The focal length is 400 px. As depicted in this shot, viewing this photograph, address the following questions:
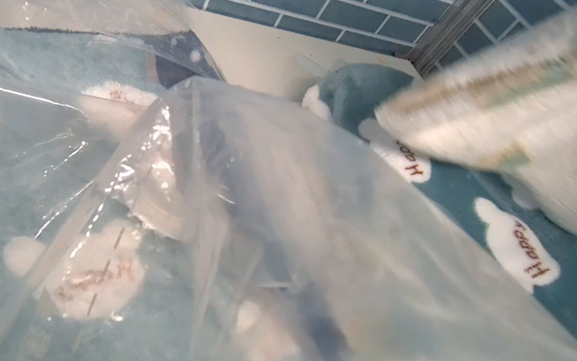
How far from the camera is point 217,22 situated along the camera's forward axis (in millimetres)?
511

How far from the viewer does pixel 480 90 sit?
32.9 centimetres

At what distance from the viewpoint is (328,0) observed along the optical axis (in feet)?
2.028

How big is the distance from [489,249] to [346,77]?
182 millimetres

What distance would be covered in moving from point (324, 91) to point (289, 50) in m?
0.164

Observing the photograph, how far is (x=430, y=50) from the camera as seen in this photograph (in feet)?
2.476

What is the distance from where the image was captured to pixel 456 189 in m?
0.386

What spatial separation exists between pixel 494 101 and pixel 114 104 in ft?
0.884

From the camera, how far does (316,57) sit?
58.8cm

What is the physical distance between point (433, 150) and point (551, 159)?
7.9 centimetres

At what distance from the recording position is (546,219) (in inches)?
16.55

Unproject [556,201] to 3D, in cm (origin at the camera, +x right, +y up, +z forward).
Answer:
(20.7, -1.4, 38.8)

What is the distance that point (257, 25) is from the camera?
0.560 metres

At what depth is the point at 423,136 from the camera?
35.1cm

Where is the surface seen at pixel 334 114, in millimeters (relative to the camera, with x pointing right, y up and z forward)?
(39, 60, 408)

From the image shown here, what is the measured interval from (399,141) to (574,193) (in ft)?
0.423

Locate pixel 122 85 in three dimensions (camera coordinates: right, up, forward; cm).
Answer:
(-11.6, 6.2, 25.7)
